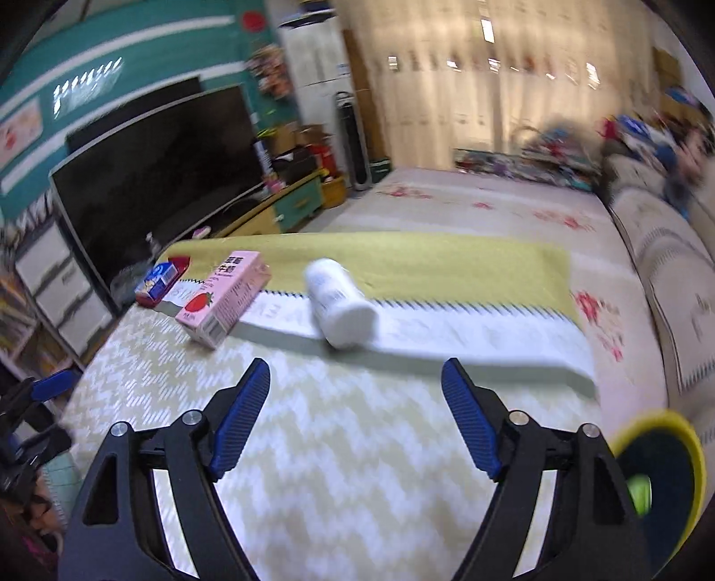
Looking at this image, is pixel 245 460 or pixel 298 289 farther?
pixel 298 289

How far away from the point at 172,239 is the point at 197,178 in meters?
0.432

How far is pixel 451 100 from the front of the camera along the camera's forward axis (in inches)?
77.26

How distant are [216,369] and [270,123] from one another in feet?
7.963

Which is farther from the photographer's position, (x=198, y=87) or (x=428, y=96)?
(x=428, y=96)

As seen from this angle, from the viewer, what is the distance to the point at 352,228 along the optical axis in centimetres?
151.2

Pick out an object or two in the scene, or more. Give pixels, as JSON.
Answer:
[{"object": "yellow-rimmed bin", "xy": [657, 487]}]

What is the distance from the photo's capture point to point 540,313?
0.658ft

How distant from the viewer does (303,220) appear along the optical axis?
2038 mm

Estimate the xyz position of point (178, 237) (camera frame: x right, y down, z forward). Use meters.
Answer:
(-1.116, -0.346, 1.458)

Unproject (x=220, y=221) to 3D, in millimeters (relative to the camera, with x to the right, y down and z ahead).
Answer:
(-851, -446, 1548)

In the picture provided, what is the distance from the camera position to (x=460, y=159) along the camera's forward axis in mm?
2107

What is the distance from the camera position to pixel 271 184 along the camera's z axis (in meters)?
1.776

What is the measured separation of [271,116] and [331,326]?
2.476m

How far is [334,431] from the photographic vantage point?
0.180 meters

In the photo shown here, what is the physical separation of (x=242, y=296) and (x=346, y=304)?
14.6cm

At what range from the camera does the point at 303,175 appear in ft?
6.382
